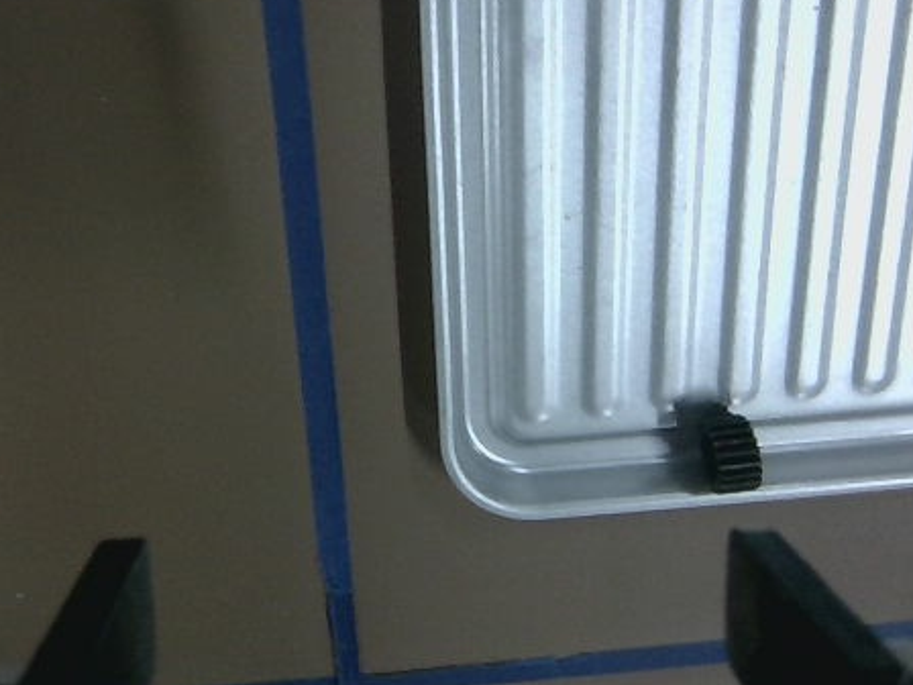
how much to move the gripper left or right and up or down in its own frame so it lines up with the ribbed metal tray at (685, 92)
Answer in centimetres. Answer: You'd move 7.0cm right and 7.9cm up.
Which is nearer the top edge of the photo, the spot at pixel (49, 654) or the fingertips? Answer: The fingertips are closer to the top edge than the spot at pixel (49, 654).
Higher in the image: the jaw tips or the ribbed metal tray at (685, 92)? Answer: In the image, the ribbed metal tray at (685, 92) appears higher than the jaw tips.
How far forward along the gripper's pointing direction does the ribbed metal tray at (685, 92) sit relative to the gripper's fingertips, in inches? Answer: About 3.6in along the axis.
